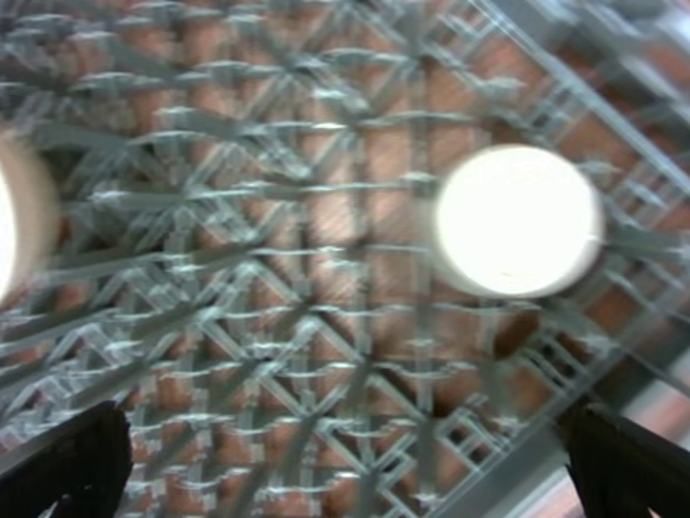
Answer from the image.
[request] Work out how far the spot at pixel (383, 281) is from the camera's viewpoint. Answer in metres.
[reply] Close to 0.297 m.
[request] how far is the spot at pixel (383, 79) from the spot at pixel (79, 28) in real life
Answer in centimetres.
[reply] It's about 19.7 cm.
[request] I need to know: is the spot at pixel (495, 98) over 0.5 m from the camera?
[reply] No
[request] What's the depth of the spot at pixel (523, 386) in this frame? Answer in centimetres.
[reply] The depth is 29.2 cm.
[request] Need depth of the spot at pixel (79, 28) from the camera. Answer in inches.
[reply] Estimated at 11.6 in.
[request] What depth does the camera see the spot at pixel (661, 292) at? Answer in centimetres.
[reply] Depth: 26.9 cm.
